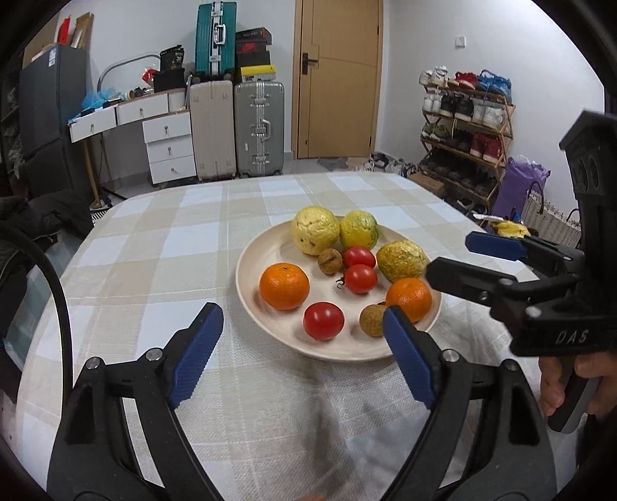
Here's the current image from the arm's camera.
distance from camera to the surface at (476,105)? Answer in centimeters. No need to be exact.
100 centimeters, roughly.
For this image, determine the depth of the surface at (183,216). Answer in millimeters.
Somewhere near 350 millimeters.
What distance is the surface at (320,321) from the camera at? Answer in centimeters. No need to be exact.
16 centimeters or so.
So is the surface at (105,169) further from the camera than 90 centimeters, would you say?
Yes.
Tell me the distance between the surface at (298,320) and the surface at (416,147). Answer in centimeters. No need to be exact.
My estimate is 224 centimeters.
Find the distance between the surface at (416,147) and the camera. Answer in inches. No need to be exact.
75 inches.
